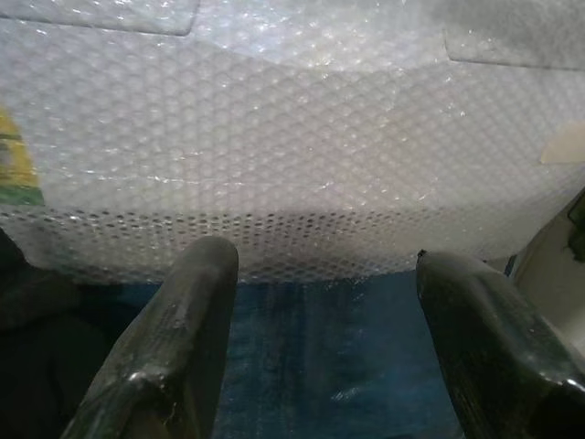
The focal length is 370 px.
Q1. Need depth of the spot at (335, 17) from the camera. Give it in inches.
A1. 7.2 inches

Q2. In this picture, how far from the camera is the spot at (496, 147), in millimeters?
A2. 252 millimeters

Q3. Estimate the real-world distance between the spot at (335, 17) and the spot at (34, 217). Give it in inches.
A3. 8.0 inches

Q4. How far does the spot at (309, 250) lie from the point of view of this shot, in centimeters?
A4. 26.6 centimeters

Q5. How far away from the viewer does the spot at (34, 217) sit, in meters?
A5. 0.216 meters

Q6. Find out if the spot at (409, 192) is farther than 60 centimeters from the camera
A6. no

